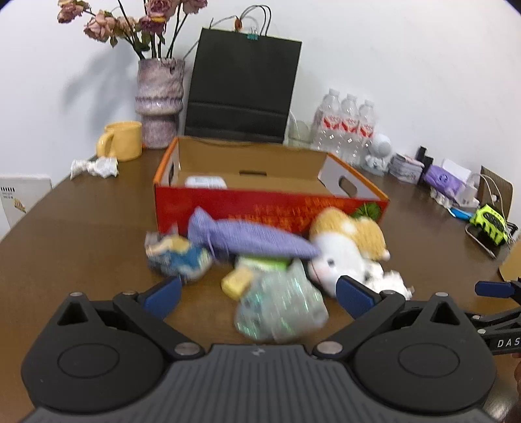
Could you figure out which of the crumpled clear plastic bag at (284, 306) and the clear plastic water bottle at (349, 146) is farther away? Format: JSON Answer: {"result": "clear plastic water bottle"}
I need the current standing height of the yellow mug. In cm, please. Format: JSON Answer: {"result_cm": 7.8}
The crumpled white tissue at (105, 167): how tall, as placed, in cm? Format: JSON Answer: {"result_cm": 2.7}
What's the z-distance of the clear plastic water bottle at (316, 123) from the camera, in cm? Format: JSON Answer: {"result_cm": 67.9}
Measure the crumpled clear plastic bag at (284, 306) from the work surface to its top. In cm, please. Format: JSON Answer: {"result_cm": 6.2}
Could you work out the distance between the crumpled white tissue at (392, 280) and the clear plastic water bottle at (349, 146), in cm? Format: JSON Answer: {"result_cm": 57.5}
